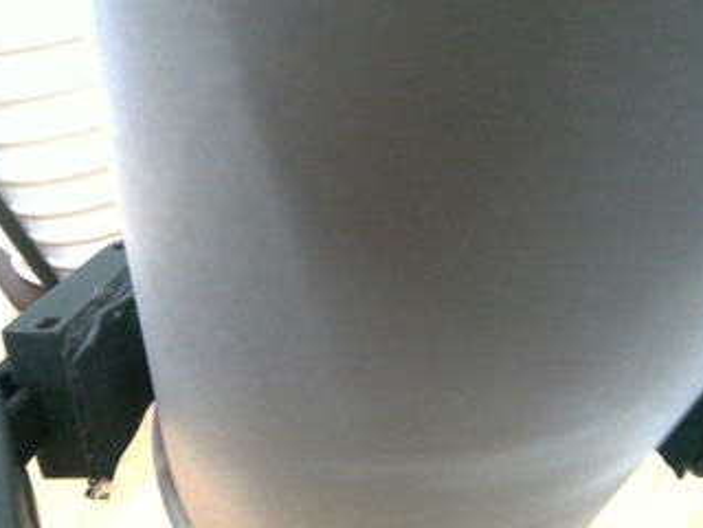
**Question:** What is the distance between the camera and pixel column 581, row 280? Round it. Spell it out.
**Answer:** Five centimetres.

**Question:** Find the distance between pixel column 67, row 436 and the camera. Round it. Spell it out.
**Answer:** Seven centimetres.

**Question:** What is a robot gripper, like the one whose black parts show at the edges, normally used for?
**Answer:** Grasping and moving objects

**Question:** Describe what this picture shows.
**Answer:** A smooth, rounded grey object fills most of the view close to the camera, with black gripper parts on either side and a bright white ridged object behind at the upper left.

**Question:** please estimate depth for the spot seen at column 451, row 251
Round it. Spell it out.
**Answer:** Five centimetres.

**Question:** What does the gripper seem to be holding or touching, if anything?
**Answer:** A smooth, rounded grey object

